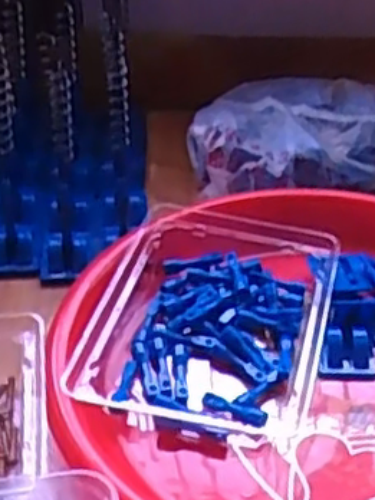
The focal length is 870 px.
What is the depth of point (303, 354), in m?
0.480
